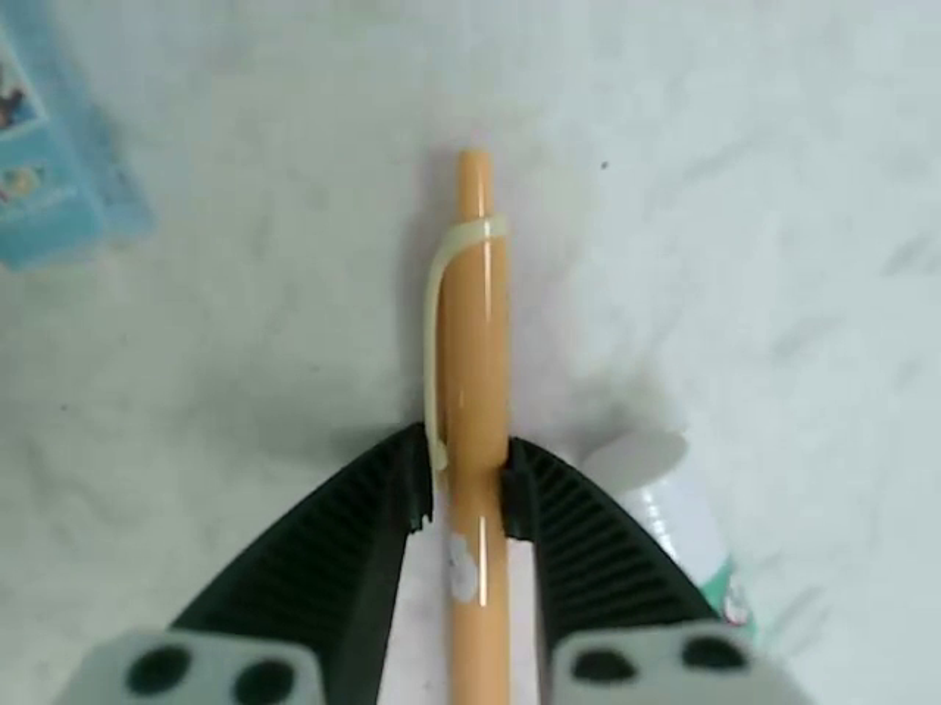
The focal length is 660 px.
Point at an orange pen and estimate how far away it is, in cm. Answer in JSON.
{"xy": [480, 337], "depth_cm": 12.0}
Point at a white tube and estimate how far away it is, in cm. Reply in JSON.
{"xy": [671, 522], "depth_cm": 12.1}
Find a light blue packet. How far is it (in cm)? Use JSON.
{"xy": [59, 162], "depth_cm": 9.9}
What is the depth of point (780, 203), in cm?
12.4
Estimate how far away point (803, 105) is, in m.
0.120
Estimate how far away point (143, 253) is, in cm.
11.4
